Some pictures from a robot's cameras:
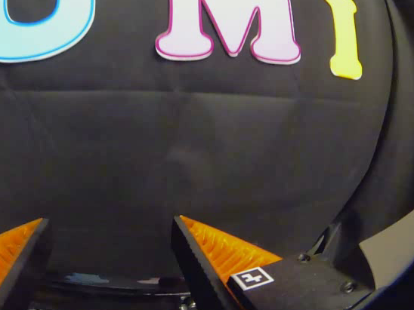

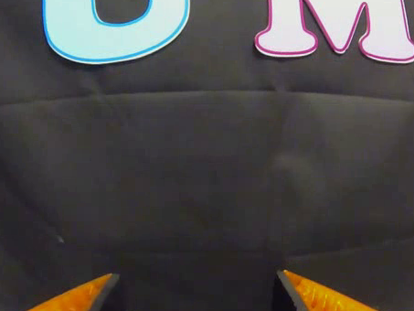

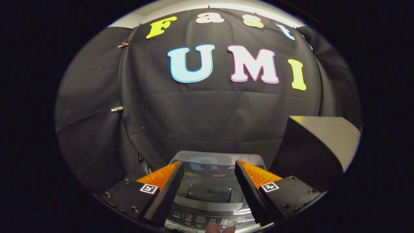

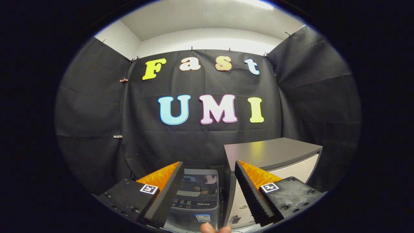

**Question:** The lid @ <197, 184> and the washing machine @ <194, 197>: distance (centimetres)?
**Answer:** 11.2cm

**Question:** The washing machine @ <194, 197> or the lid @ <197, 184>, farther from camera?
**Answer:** the lid

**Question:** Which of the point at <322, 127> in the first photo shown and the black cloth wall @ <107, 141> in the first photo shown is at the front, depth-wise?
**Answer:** the black cloth wall @ <107, 141> in the first photo shown

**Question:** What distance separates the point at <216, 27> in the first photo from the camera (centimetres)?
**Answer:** 42.4cm

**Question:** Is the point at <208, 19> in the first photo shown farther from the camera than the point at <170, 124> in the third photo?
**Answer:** no

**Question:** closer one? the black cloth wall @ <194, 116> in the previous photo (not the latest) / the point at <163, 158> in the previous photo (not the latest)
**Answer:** the black cloth wall @ <194, 116> in the previous photo (not the latest)

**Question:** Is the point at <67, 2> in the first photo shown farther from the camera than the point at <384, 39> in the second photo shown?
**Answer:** no

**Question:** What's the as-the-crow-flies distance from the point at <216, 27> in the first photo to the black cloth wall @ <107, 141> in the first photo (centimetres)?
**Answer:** 33.4cm

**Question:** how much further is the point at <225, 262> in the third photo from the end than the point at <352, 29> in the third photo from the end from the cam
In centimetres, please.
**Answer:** 15.4cm

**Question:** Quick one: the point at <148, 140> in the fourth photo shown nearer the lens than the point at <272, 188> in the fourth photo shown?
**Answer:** no

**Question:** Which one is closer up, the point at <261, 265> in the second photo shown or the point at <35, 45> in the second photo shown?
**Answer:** the point at <35, 45> in the second photo shown

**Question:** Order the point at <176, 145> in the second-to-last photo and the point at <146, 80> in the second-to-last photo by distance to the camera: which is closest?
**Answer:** the point at <146, 80> in the second-to-last photo

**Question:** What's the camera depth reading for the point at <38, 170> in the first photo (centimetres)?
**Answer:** 41.4cm

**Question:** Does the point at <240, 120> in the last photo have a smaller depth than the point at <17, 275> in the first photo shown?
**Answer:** no

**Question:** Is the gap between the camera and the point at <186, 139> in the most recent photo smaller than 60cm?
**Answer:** no

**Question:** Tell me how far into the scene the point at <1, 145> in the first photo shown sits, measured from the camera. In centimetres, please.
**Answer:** 36.0cm

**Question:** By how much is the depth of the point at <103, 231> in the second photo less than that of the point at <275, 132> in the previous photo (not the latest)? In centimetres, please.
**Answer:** 10.0cm

